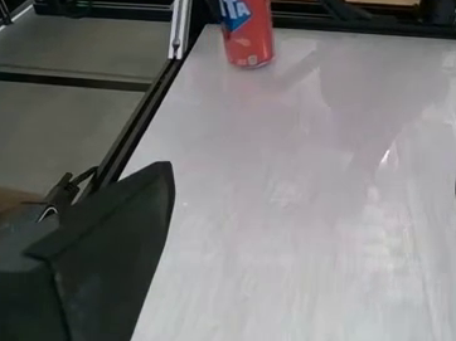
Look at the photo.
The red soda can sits 16 inches from the gripper's fingertips.
